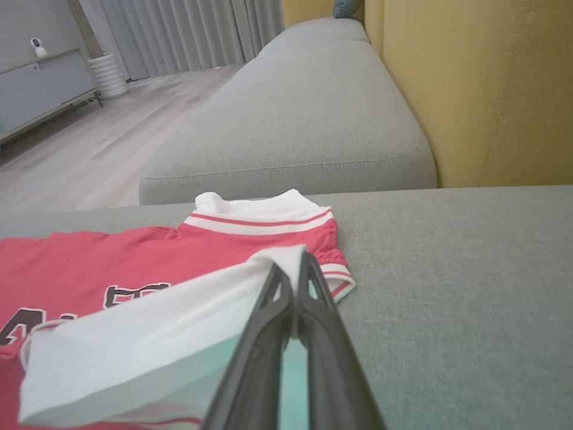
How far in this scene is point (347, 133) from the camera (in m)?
0.517

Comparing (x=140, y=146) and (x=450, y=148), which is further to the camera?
(x=140, y=146)

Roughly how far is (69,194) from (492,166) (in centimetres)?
162.8

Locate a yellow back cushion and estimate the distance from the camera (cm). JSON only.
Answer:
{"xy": [536, 89], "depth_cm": 33.2}

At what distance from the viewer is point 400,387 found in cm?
15.1

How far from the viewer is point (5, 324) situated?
0.234 m

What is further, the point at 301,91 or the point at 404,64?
the point at 404,64

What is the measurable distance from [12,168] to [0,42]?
1.175m

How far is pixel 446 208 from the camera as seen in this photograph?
0.284 metres

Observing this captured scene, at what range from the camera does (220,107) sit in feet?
2.408

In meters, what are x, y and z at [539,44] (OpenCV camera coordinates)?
(0.270, -0.182, 0.309)

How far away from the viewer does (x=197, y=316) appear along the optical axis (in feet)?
0.360

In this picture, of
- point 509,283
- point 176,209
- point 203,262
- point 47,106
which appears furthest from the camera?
point 47,106

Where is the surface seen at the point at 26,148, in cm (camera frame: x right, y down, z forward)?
(-190.1, -48.8, 216.1)

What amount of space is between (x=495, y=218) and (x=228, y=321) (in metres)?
0.261

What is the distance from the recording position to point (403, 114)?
1.897ft

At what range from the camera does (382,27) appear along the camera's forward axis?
51.55 inches

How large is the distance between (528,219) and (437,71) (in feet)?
1.230
